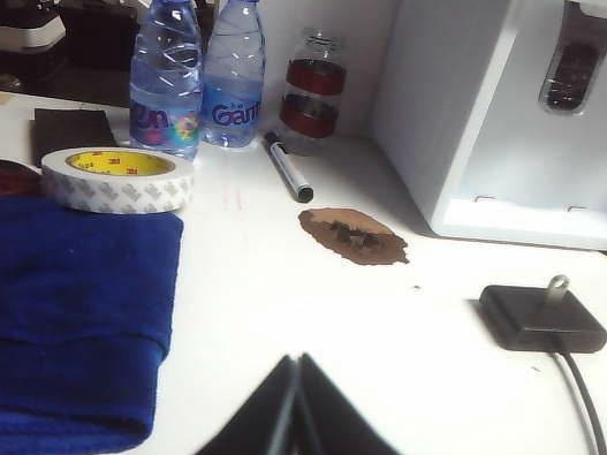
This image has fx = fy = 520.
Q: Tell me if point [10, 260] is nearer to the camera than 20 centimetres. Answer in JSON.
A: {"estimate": false}
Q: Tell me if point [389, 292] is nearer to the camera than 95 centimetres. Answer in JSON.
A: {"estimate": true}
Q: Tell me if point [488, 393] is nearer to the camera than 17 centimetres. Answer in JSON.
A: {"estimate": false}
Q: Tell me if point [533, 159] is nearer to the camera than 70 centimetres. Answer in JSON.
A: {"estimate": true}
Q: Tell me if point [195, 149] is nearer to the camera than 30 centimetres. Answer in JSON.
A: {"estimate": false}
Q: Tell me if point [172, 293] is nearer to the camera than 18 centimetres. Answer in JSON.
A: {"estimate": false}
